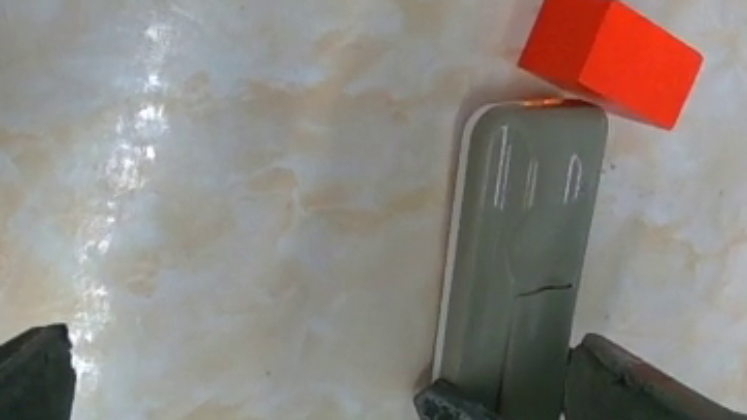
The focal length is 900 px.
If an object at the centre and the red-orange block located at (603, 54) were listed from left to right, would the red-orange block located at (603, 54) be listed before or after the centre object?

after

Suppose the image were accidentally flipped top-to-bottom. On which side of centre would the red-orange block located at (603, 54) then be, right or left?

right

